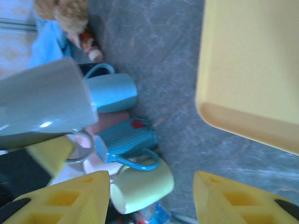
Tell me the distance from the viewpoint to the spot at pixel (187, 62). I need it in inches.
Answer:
11 in
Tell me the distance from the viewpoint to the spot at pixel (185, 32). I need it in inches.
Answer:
11 in
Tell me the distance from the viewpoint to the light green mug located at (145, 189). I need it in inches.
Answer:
13 in
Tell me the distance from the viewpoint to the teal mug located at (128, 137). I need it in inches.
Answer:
13 in
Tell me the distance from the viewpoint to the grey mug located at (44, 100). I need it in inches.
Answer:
6 in
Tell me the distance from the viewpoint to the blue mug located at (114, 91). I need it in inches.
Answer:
14 in
